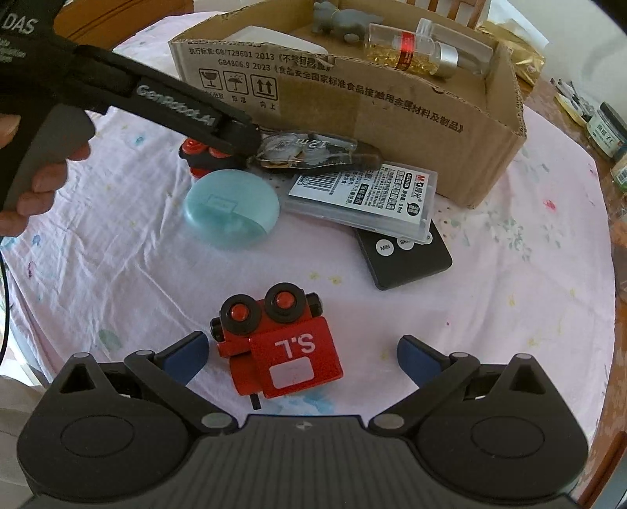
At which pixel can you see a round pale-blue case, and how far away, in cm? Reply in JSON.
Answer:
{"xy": [233, 213], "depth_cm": 15.6}

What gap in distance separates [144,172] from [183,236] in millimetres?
77

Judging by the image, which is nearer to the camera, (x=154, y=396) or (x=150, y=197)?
(x=154, y=396)

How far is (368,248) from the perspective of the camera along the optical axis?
0.534 ft

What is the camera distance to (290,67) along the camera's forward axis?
5.75 inches

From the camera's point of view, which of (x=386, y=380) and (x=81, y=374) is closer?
(x=81, y=374)

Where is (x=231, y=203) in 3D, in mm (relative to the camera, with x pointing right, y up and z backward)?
(-40, 37, -158)

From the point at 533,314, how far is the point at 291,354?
169 millimetres

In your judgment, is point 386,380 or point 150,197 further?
point 150,197

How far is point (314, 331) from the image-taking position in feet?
0.41

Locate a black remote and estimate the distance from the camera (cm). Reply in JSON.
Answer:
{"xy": [408, 259], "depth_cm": 16.0}

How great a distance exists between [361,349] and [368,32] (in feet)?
0.89

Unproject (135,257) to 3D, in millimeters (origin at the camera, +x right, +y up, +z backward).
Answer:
(-109, 8, -167)

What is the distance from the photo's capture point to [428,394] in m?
0.07

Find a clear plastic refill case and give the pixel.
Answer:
(365, 200)

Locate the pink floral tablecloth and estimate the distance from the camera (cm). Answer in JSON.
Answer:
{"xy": [510, 274], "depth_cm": 16.6}

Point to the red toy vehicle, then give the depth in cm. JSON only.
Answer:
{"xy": [280, 345], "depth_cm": 12.2}

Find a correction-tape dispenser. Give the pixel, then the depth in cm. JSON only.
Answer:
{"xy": [310, 151], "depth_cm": 17.5}

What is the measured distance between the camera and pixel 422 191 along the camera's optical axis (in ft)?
0.51

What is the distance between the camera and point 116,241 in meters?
0.17

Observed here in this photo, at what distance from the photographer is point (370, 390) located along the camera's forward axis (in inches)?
5.52

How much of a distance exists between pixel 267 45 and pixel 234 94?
0.185 ft

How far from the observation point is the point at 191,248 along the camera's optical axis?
0.17m
